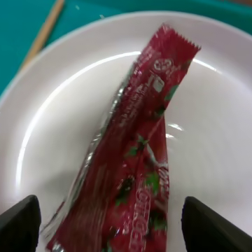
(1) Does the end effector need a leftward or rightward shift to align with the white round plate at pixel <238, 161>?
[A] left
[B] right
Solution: B
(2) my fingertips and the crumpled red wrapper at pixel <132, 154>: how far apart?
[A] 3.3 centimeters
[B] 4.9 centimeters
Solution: A
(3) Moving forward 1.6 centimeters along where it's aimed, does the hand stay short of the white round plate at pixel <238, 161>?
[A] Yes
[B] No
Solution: A
